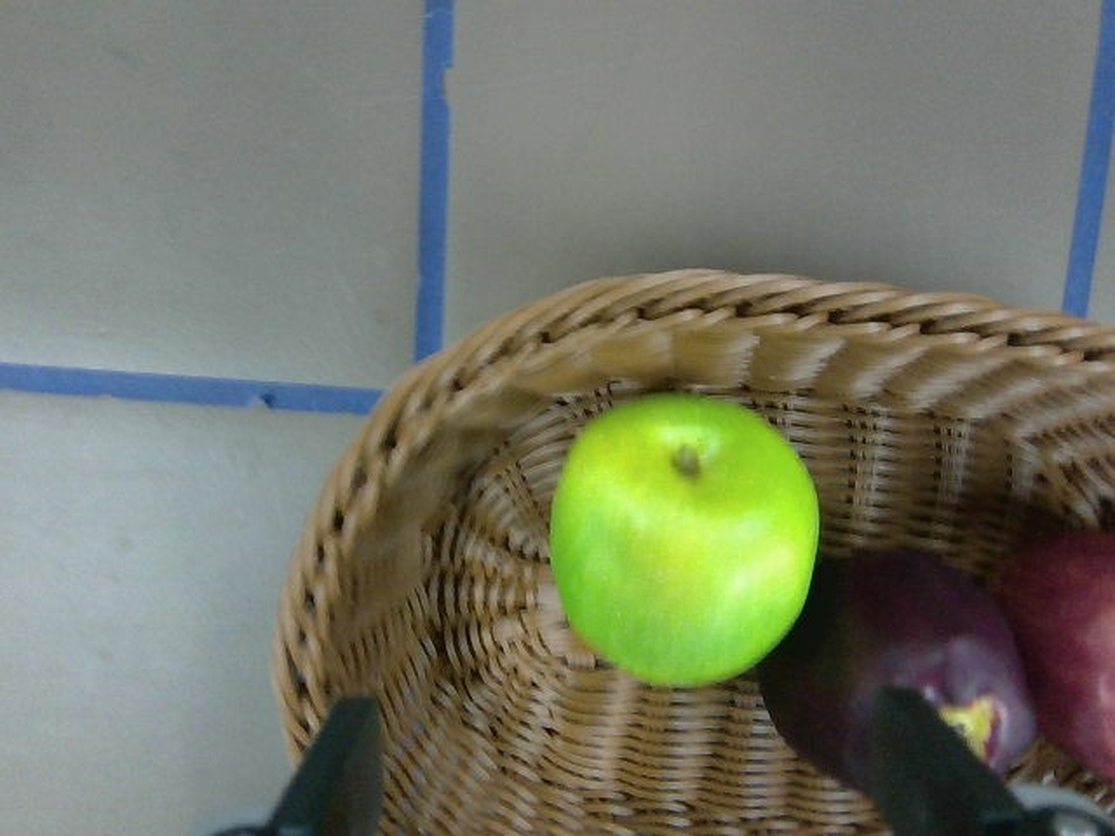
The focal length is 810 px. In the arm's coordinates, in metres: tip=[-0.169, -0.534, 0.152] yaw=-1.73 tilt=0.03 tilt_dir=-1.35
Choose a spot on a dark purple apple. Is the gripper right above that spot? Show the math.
Dark purple apple: at (889, 617)
Spot straight below the gripper: (596, 596)
Error right in the image ≈ 0.088 m
Error up in the image ≈ -0.013 m
Image right, in the arm's axes = (cos(yaw), sin(yaw)) = (cos(-1.73), sin(-1.73)) = (-0.159, -0.987)
Image up, in the arm's axes = (-sin(yaw), cos(yaw)) = (0.987, -0.159)
Move = error right * image right + error up * image up = 0.088 * (-0.159, -0.987) + (-0.013) * (0.987, -0.159) = (-0.027, -0.085) m
Target = tip + move = (-0.169, -0.534) + (-0.027, -0.085) = (-0.196, -0.619) m
Length of the move = sqrt((-0.027)^2 + (-0.085)^2) = 0.089 m
Lined up (within 0.02 m)? 0.089 >= 0.02, so no
